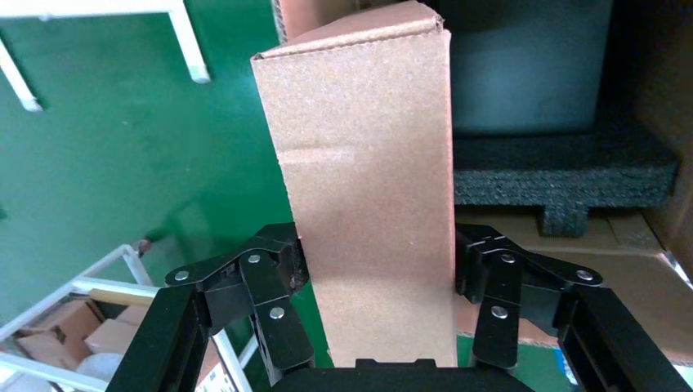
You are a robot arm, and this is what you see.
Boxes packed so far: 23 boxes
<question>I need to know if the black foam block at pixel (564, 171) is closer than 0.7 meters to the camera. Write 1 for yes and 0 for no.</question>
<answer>1</answer>
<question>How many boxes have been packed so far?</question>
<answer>So far, 23 boxes have been packed.</answer>
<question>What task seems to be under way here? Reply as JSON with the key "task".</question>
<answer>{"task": "putting a cardboard box into, or taking it out of, a larger carton with foam packing"}</answer>
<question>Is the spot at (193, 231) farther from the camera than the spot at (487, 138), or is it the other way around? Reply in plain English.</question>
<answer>Comparing how far the spot at (193, 231) and the spot at (487, 138) are from the camera, the farther is the spot at (193, 231).</answer>
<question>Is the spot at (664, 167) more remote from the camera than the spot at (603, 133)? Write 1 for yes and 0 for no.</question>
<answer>0</answer>
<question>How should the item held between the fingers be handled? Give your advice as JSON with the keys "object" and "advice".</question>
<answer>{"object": "brown cardboard box", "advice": "Grip it firmly enough on its opposite sides that it doesn't slip, but don't squeeze so hard that the cardboard crushes, and keep it clear of the carton's edges."}</answer>
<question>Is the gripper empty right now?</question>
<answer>No, the gripper is holding something between its fingers.</answer>
